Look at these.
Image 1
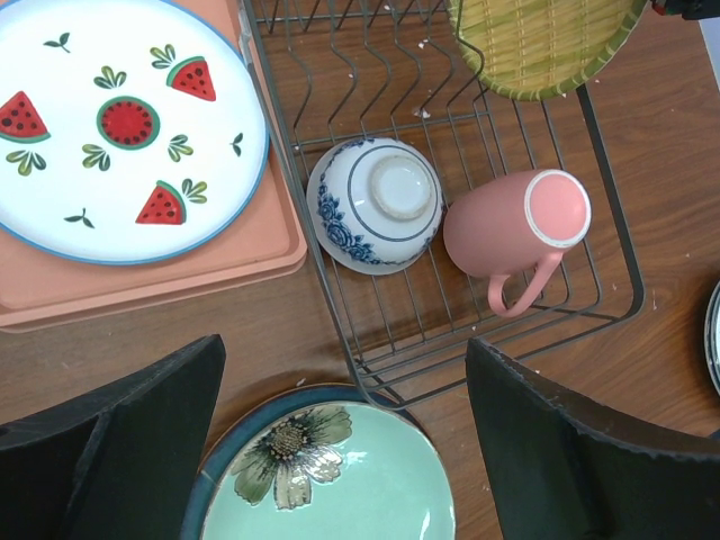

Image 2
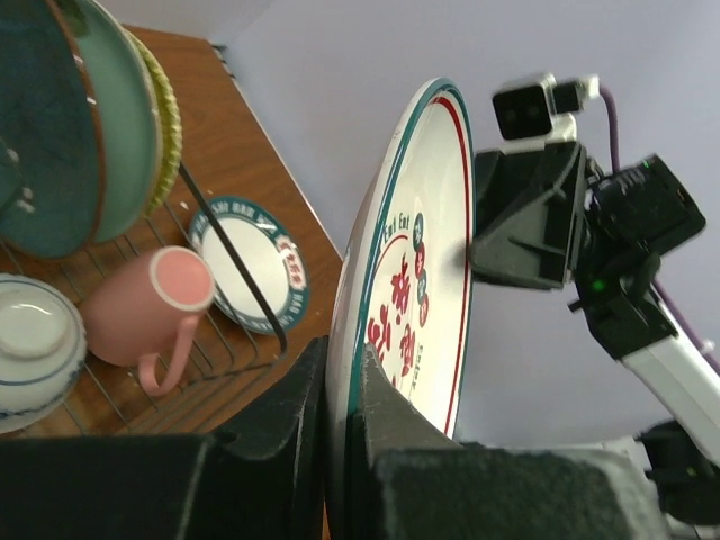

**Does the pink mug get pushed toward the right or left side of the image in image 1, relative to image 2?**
right

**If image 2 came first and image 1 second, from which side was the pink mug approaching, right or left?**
left

